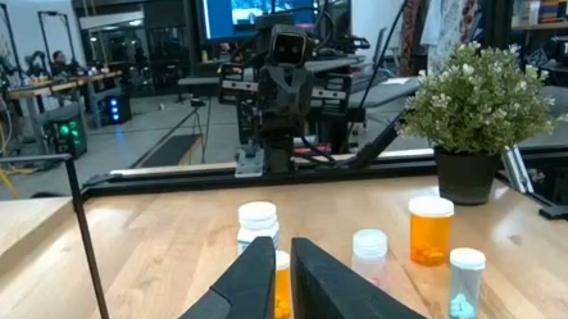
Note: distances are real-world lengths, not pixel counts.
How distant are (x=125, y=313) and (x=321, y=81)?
41.3cm

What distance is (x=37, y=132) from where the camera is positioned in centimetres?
444.3

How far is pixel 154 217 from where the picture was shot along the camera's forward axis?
0.64m

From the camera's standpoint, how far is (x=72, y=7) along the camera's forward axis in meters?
5.07

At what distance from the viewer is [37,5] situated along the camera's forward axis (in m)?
4.91

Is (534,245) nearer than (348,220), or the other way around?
(534,245)

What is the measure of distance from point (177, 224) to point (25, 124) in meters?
4.85

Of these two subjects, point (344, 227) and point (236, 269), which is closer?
point (236, 269)

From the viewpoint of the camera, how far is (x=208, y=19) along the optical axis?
1.42m

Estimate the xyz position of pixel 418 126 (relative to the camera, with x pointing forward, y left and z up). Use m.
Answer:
(0.597, -0.183, 0.045)

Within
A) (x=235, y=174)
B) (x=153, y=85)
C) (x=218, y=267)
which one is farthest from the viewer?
(x=153, y=85)

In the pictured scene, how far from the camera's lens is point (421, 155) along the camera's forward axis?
0.82 metres

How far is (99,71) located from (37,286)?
5.24 metres

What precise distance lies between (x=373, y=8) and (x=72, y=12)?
3.84 metres

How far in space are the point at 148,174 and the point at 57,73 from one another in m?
4.94

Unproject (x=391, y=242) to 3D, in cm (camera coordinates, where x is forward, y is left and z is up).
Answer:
(52.1, -13.1, -10.3)

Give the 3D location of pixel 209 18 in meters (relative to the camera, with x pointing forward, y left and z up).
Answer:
(1.422, 0.256, 0.477)

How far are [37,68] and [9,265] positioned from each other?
5.39 meters

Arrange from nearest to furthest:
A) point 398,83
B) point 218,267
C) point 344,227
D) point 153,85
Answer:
point 218,267 → point 344,227 → point 398,83 → point 153,85

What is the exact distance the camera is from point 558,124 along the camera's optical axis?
567mm

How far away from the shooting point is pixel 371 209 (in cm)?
62.9

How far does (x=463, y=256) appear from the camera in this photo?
0.36 metres

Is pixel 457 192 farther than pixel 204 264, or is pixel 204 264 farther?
pixel 457 192
